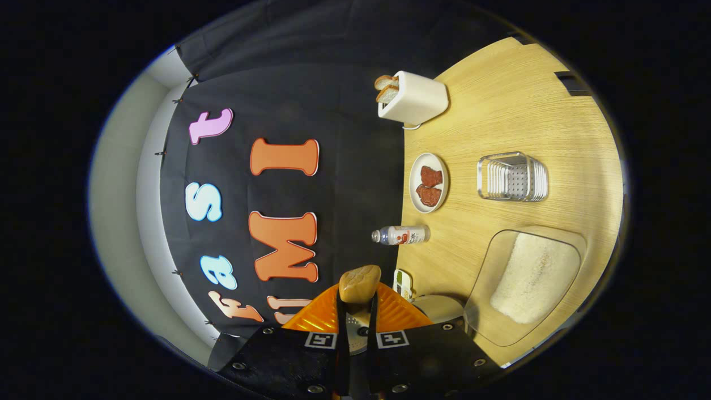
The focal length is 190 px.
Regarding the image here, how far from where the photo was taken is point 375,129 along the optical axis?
726 millimetres

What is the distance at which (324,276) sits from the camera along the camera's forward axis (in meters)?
0.757

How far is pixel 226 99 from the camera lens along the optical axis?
1.908 ft

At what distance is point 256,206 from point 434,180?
66.8 cm

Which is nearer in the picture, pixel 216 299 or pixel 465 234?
pixel 465 234

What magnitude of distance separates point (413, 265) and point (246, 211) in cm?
73.0

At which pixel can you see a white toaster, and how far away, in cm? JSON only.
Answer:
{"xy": [413, 96], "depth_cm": 36.9}

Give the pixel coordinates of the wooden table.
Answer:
[500, 107]

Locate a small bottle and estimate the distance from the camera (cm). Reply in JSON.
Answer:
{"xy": [399, 235], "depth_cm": 52.3}

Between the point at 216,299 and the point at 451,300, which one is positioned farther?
the point at 216,299

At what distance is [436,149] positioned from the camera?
519 mm

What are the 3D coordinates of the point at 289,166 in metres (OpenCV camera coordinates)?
(-0.258, -0.151, 0.678)

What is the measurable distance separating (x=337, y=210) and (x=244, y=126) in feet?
1.932

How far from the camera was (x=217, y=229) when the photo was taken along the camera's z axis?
644mm

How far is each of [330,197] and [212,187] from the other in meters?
0.538

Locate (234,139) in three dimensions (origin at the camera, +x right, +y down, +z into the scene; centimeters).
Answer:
(-52.0, -29.9, 61.9)

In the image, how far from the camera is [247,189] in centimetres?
65.7

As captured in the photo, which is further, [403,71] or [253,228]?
[253,228]

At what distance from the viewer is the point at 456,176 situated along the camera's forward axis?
17.04 inches

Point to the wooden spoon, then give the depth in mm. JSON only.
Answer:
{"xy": [359, 283], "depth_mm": 108}

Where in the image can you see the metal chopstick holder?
[512, 177]

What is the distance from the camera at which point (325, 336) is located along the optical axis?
0.206 feet
